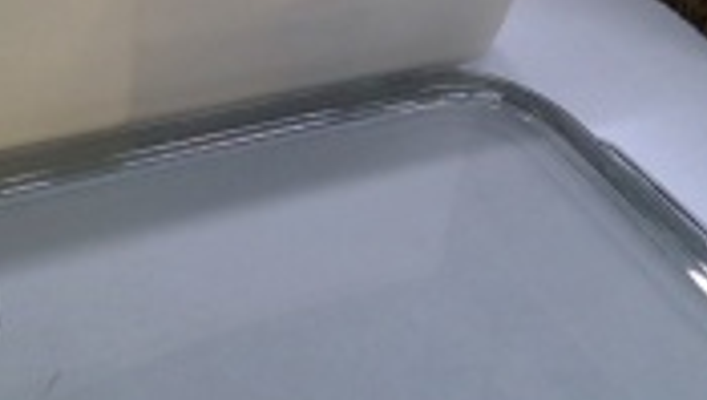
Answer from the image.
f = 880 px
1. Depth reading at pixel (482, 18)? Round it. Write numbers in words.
Twenty-two centimetres.
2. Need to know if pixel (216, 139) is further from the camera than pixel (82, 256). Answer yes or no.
Yes.
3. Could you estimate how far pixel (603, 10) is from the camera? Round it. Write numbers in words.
Twenty-seven centimetres.
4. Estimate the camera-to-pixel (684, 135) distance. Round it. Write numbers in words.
Twenty-three centimetres.
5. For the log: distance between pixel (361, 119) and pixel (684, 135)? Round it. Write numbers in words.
Nine centimetres.
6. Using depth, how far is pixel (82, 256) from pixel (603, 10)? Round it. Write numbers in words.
Eighteen centimetres.
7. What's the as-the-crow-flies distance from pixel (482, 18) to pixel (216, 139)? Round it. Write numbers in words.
Eight centimetres.
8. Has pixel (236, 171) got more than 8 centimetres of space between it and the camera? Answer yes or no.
Yes.
